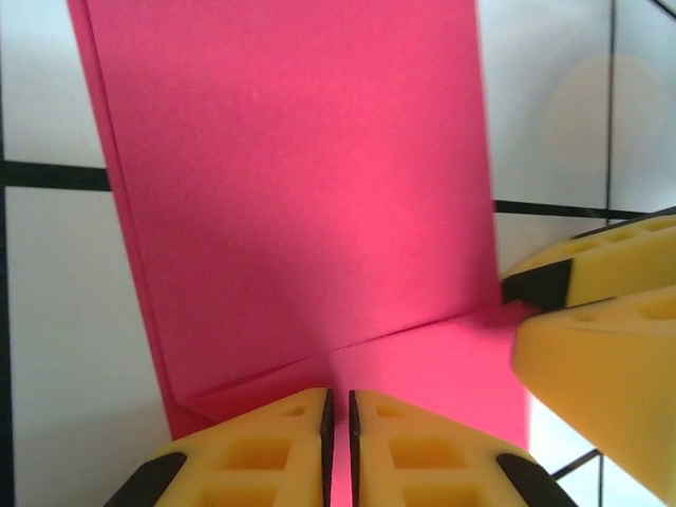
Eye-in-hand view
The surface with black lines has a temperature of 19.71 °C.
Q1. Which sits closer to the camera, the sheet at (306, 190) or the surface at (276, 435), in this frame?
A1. The surface at (276, 435).

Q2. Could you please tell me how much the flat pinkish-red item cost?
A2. I'm sorry, but its price can't be told from the photo.

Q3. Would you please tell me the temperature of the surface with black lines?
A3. 19.71 °C

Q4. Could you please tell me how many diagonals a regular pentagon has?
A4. A regular pentagon has five diagonals.

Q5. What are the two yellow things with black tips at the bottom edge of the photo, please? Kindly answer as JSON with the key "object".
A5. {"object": "gripper fingers"}

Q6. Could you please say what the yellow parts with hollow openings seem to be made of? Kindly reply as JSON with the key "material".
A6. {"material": "plastic"}

